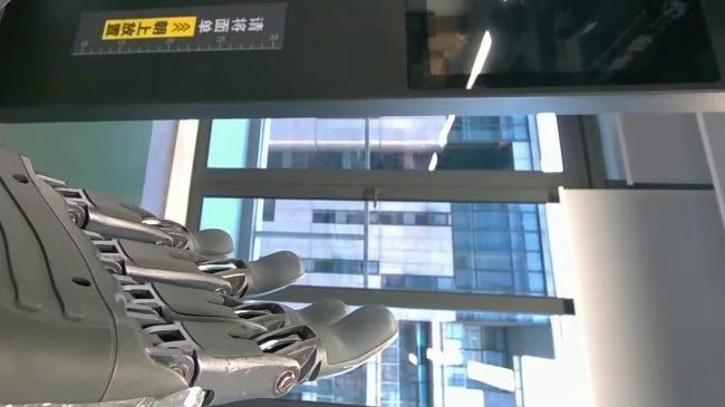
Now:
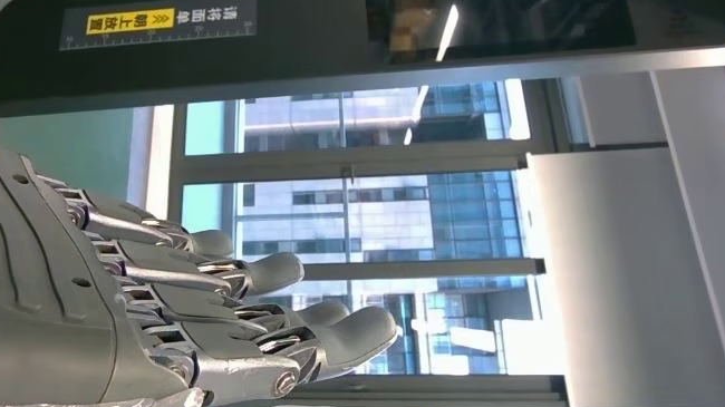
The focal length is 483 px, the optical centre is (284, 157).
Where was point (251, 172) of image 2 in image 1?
[272, 188]
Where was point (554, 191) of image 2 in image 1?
[587, 227]
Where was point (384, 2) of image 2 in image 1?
[419, 23]
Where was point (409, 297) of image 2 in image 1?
[426, 325]
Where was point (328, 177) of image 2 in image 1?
[350, 199]
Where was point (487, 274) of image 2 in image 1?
[510, 309]
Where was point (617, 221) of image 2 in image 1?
[653, 264]
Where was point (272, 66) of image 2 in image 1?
[296, 84]
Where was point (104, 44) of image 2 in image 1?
[119, 51]
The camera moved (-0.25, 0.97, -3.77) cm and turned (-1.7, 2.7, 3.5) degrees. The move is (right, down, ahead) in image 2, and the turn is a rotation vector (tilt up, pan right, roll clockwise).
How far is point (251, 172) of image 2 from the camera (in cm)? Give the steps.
In image 1: (272, 188)
Lens distortion: small
With the camera's turn undone = (272, 188) rotated by (1.7, -2.7, -3.5) degrees = (251, 175)
Parallax in y = 175 - 172 = 3 px, too small to triangulate
Estimated depth: about 248.6 cm
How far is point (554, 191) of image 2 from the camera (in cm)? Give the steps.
In image 1: (587, 227)
Lens distortion: small
With the camera's turn undone = (587, 227) rotated by (1.7, -2.7, -3.5) degrees = (558, 193)
Parallax in x = 558 - 554 = 4 px, too small to triangulate
Estimated depth: about 217.8 cm
